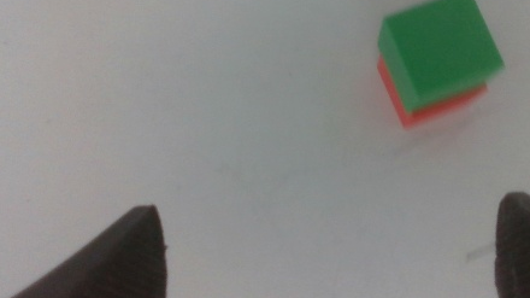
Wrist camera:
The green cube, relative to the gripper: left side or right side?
Right
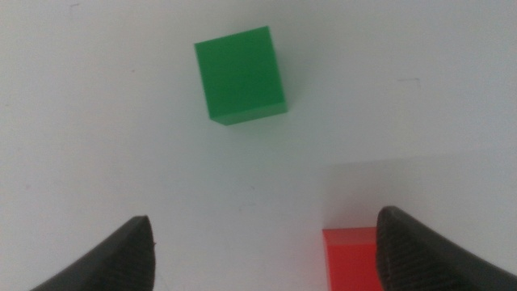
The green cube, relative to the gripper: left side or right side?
Left
